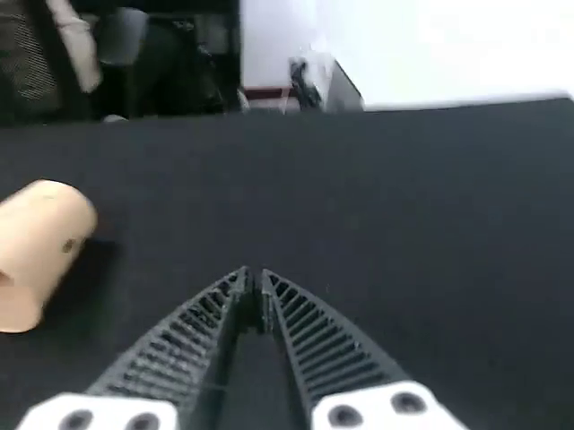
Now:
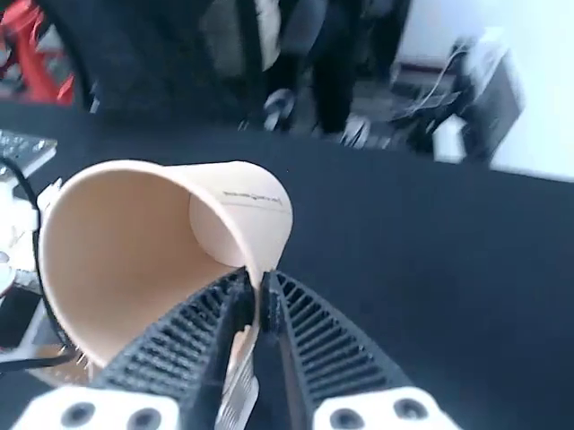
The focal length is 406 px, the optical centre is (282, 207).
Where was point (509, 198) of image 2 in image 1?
[386, 124]
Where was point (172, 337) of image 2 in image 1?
on the gripper
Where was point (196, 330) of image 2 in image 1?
on the gripper
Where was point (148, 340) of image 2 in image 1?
on the gripper
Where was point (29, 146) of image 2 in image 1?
out of view
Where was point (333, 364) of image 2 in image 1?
on the gripper
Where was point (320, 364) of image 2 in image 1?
on the gripper
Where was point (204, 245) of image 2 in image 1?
out of view
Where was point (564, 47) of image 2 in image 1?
[394, 18]
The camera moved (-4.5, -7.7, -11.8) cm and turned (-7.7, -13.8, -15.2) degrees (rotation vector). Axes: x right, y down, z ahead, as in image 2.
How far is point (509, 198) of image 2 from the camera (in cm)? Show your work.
In image 1: (386, 124)
Lens distortion: small
With the camera's turn undone = (386, 124) rotated by (7.7, 13.8, 15.2) degrees = (534, 103)
Disparity in y = 103 - 198 = -95 px
Pixels from centre = 103 - 207 = -104 px
Depth = (focal length × move down - pixels from centre × move ahead) / disparity = (406 × (-7.7) - (-104) × (-11.8)) / (-95) = (-3126.2 - 1227.2) / (-95) = -4353.4 / (-95) = 45.8 cm
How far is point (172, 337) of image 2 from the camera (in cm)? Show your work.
In image 1: it moves with the camera, so can't triangulate
Depth by eye ≈ 9.7 cm
